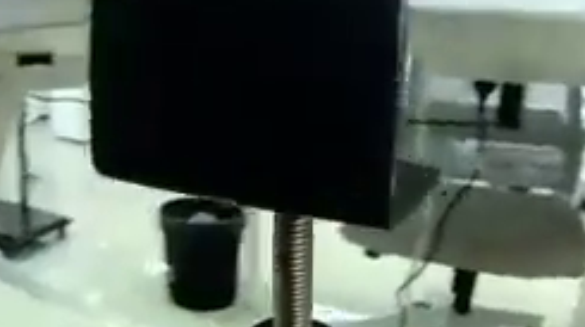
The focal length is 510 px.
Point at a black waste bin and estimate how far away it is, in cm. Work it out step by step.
Position in the image: (204, 227)
Edges: (165, 254), (237, 254)
Size in the image = 237 - 165 = 72 px
True size ≈ 20.6 cm
Depth = focal length · true size / size in the image = 510 · 20.6 / 72 = 145.9 cm
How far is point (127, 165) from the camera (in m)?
0.075
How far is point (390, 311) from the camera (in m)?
1.386
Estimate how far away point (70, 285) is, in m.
1.418
